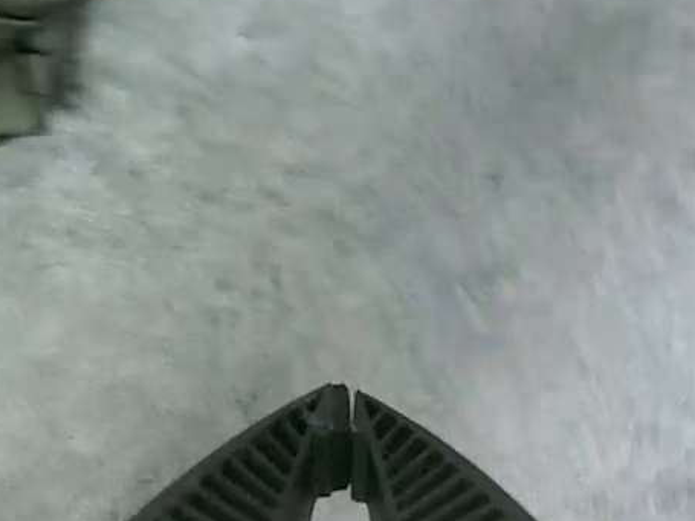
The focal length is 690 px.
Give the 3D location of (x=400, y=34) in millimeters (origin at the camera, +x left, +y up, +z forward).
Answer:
(-20, 82, 255)

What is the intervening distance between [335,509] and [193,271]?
11.0 cm

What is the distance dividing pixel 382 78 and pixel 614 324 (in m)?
0.14

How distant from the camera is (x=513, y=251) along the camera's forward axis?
0.886ft

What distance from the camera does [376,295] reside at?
0.27 m

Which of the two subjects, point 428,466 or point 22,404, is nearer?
point 428,466

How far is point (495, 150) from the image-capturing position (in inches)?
10.39

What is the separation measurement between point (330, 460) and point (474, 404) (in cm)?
16.6

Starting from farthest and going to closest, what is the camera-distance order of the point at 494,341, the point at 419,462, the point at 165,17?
1. the point at 494,341
2. the point at 165,17
3. the point at 419,462

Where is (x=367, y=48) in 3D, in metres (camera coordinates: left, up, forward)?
(-0.007, 0.077, 0.255)

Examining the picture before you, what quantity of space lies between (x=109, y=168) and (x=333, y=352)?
0.343ft

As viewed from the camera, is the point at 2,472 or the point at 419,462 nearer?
the point at 419,462

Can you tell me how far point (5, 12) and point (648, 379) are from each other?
26.8 centimetres

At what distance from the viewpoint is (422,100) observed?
25.9cm

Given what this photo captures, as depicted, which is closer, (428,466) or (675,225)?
(428,466)

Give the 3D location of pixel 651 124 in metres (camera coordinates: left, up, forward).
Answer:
(-0.120, 0.054, 0.268)

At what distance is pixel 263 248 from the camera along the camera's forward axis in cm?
26.0

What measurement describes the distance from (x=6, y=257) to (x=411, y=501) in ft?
0.67

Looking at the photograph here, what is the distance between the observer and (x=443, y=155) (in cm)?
26.2

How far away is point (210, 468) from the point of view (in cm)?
10.4

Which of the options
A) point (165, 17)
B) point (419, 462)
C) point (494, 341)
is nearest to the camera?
point (419, 462)

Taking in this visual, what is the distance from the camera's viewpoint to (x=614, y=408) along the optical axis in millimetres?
283

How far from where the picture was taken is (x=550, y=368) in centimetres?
27.8
